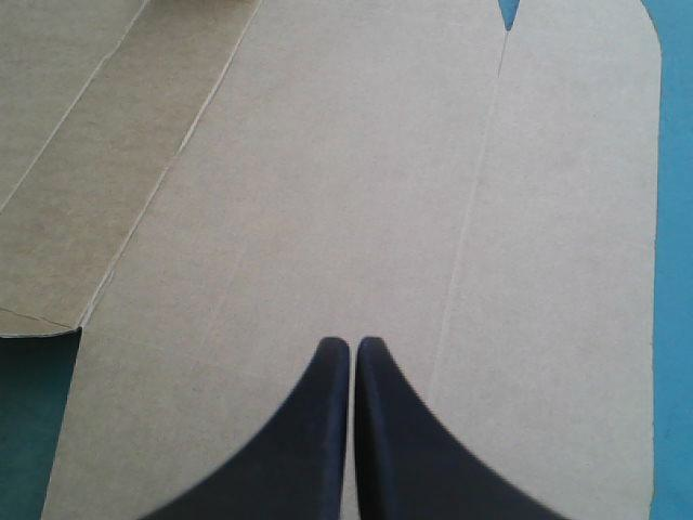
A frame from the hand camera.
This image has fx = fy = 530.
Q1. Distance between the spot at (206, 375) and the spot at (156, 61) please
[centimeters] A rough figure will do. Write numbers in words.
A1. Twenty-four centimetres.

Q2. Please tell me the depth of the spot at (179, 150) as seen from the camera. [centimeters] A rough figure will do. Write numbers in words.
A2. Thirty-five centimetres.

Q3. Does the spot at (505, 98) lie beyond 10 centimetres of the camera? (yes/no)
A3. Yes.

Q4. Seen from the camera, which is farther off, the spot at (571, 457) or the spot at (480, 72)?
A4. The spot at (480, 72).

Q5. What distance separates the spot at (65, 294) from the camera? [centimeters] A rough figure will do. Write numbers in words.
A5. Thirty centimetres.

